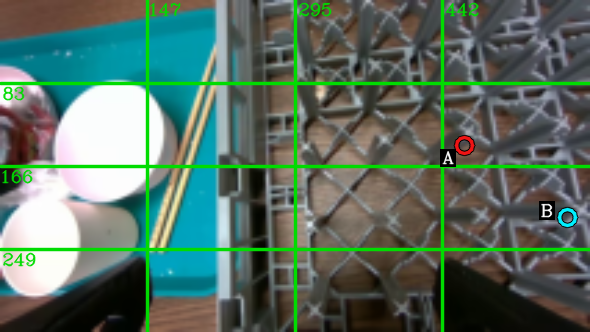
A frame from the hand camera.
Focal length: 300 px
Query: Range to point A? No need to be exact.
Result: 20cm
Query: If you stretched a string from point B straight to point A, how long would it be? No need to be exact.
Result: 7cm
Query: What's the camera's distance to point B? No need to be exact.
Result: 18cm
